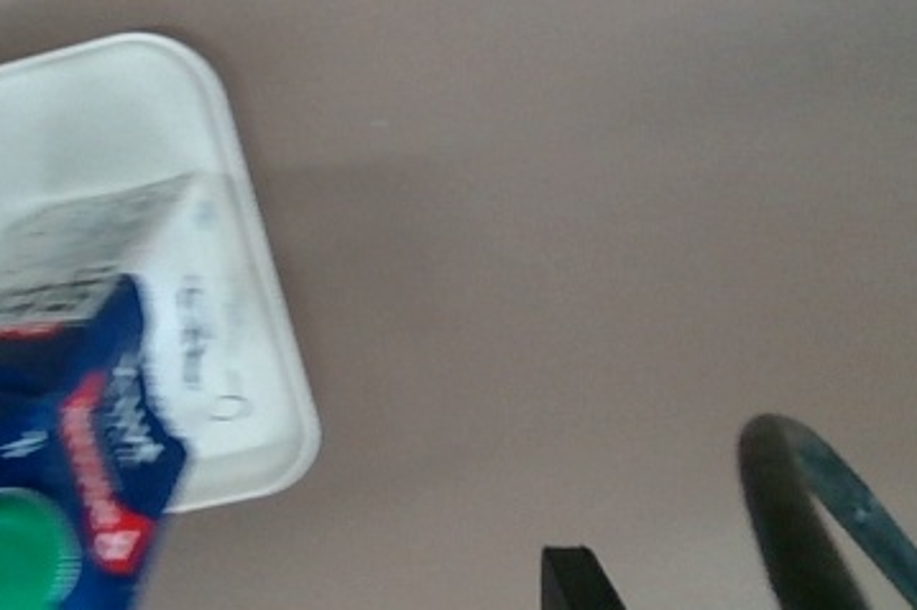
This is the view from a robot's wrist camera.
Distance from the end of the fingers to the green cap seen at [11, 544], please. Approximately 9.0 centimeters.
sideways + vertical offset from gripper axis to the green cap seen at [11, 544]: 5.9 centimeters left; 2.6 centimeters down.
